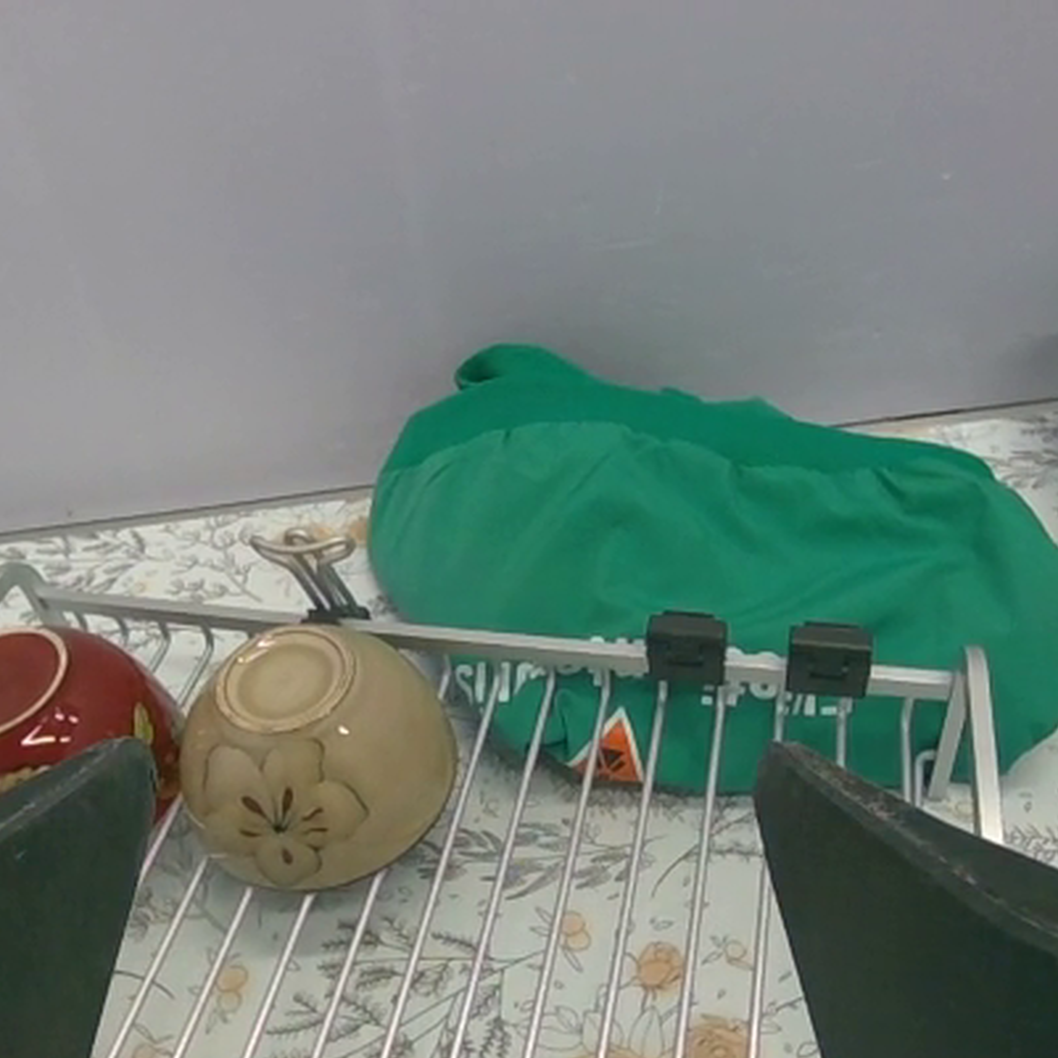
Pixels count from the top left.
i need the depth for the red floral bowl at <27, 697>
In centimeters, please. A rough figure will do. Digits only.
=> 38
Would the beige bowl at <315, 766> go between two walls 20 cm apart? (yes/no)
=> Yes.
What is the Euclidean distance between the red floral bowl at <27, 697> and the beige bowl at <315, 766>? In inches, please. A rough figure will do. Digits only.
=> 5
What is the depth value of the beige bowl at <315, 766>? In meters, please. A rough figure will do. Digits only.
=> 0.36
